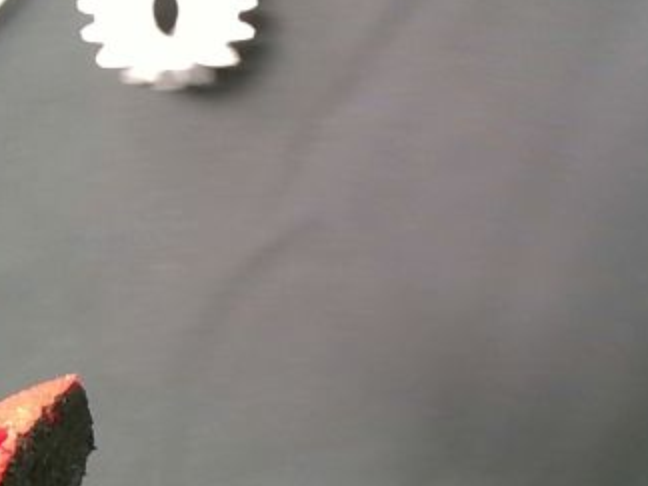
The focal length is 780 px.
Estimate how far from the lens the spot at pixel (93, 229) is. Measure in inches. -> In this image, the depth of the spot at pixel (93, 229) is roughly 9.7 inches.
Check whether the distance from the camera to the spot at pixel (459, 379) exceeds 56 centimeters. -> No.
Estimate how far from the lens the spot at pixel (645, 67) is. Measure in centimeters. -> The spot at pixel (645, 67) has a depth from the camera of 20.9 centimeters.
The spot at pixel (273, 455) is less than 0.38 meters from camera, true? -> Yes.
